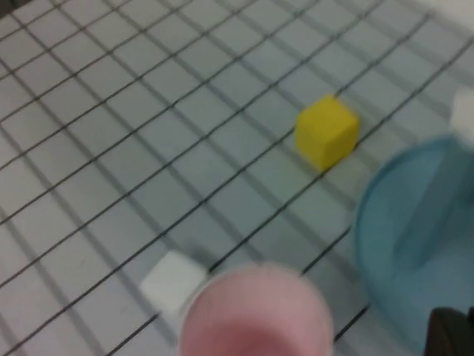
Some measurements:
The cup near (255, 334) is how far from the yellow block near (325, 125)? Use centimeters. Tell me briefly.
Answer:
Going straight from the yellow block near (325, 125) to the cup near (255, 334) covers 17.4 centimeters.
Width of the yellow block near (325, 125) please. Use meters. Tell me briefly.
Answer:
Measured across, the yellow block near (325, 125) comes to 0.052 meters.
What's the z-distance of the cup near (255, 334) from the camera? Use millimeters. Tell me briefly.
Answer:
The cup near (255, 334) is at a depth of 347 millimeters.
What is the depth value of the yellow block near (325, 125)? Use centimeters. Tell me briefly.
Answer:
The yellow block near (325, 125) appears at a camera distance of 40.5 centimeters.
